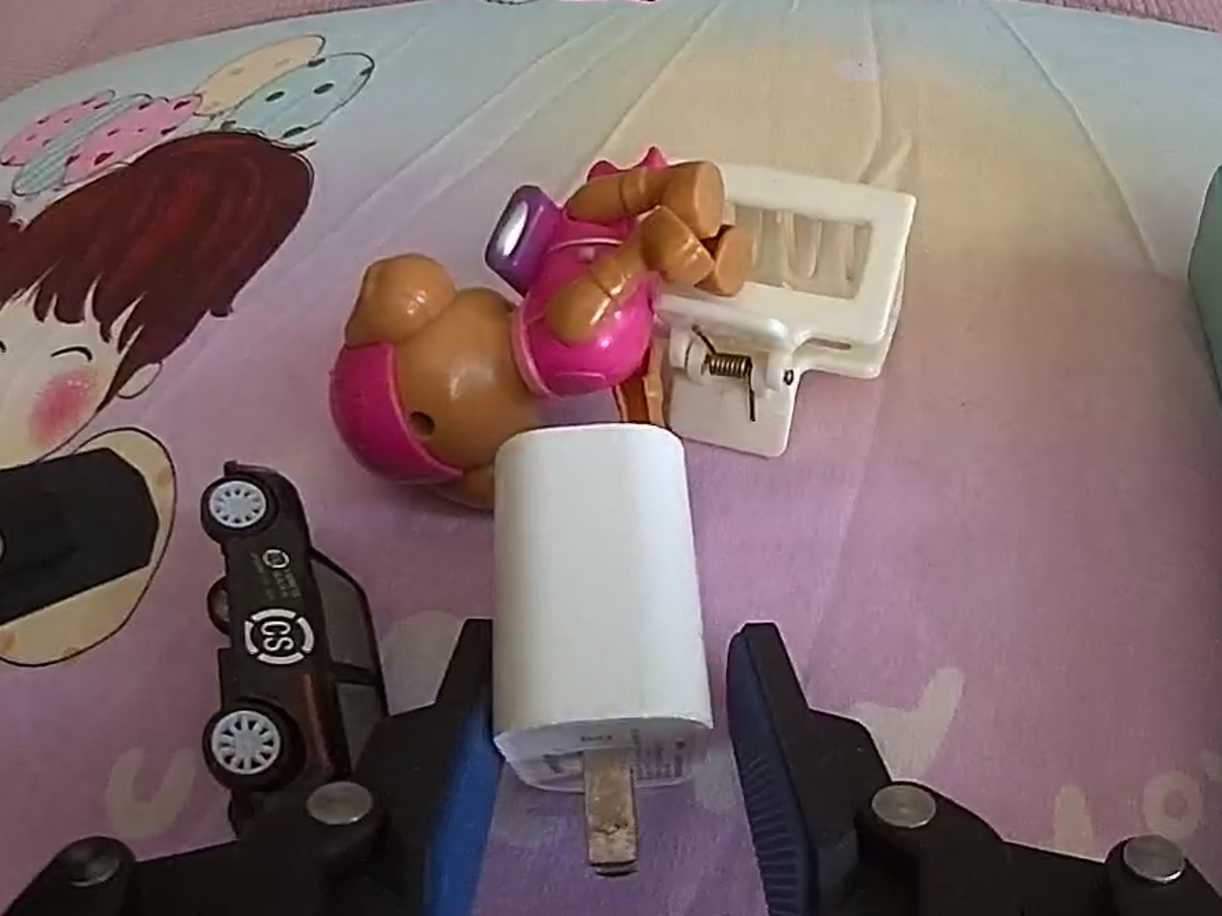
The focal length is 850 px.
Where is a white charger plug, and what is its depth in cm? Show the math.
Location: (598, 591)
Edge pixels: (493, 648), (703, 648)
Size in pixels = 703 - 493 = 210 px
Physical size ≈ 2.6 cm
Distance from the camera = focal length · physical size / size in pixels = 850 · 2.6 / 210 = 10.5 cm
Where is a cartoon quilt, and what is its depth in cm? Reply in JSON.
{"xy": [131, 255], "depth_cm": 23.0}
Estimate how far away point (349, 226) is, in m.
0.21
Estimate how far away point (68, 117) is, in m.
0.33
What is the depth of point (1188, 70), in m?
0.20
